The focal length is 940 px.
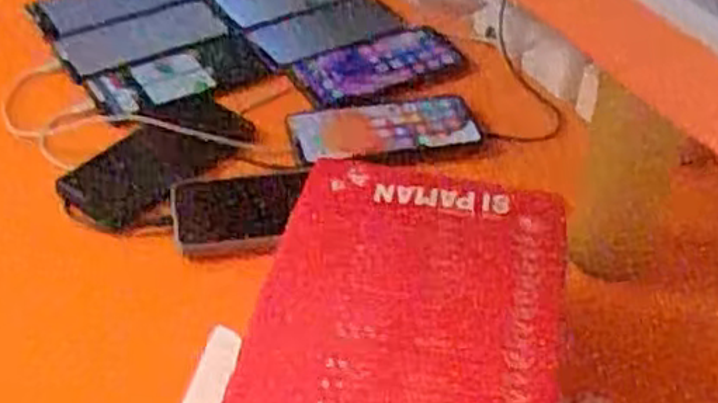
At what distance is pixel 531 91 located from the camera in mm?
932

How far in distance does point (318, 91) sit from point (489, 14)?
0.642 feet

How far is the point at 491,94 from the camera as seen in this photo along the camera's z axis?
3.006ft

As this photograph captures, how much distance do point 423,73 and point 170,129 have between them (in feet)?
0.841

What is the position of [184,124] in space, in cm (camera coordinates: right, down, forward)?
(-15.5, -6.9, 84.5)

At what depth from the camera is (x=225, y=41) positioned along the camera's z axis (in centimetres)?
92.9

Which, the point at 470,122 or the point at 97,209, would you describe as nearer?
the point at 97,209

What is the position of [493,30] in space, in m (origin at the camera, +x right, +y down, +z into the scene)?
(0.137, -0.175, 0.951)

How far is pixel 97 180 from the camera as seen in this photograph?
2.618 ft

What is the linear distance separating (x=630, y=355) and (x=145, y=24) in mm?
586

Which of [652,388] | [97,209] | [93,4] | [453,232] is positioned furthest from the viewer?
[93,4]

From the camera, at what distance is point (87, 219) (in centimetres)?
77.2

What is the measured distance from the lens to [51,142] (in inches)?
32.47

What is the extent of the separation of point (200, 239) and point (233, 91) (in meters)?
0.174

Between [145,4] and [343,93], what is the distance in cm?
24.6

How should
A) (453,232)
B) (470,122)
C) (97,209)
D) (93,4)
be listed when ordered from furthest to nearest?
1. (93,4)
2. (470,122)
3. (97,209)
4. (453,232)

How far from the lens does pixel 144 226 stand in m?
0.769

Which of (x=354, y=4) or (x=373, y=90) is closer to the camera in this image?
(x=373, y=90)

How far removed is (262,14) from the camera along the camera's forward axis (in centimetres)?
102.7

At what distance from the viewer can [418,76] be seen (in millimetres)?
929

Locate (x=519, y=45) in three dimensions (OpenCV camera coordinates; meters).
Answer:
(0.163, -0.158, 0.947)

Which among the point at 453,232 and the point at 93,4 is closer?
the point at 453,232

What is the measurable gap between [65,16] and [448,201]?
543 mm
